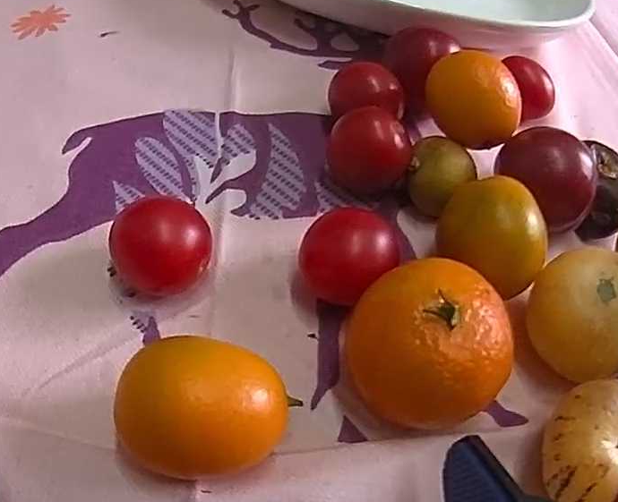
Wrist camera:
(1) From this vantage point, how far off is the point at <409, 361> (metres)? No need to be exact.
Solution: 0.13
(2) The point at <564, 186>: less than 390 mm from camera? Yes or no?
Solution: Yes
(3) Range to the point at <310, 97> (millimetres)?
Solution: 229
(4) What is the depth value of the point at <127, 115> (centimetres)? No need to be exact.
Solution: 21
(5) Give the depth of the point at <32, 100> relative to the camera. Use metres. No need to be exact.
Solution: 0.21
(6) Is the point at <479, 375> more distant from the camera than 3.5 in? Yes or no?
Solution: Yes
